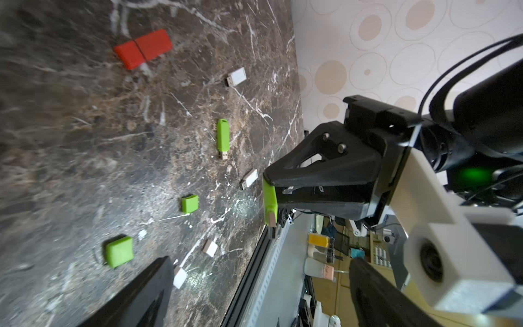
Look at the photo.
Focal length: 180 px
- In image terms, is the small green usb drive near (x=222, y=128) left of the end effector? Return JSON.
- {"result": true}
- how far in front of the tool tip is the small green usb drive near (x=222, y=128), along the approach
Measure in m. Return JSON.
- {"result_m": 0.195}
